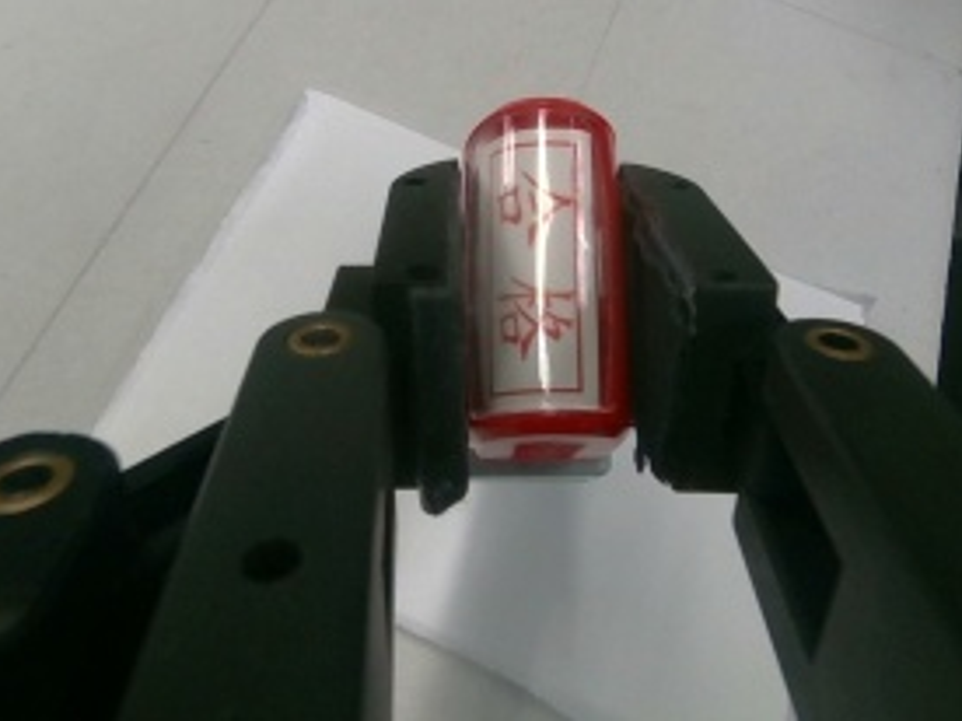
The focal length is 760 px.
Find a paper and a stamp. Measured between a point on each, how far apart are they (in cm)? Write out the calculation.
Paper: pixel (274, 274), depth ≈ 17.7 cm
Stamp: pixel (543, 274), depth ≈ 10.0 cm
Difference in the image plane ≈ 5.7 cm
Depth difference = 17.7 − 10.0 = 7.7 cm
Total distance = √(difference in the image plane² + depth difference²) = √(5.7² + 7.7²) = 9.6 cm
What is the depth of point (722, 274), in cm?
8.5
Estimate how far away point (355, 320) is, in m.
0.083
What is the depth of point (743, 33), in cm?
22.8
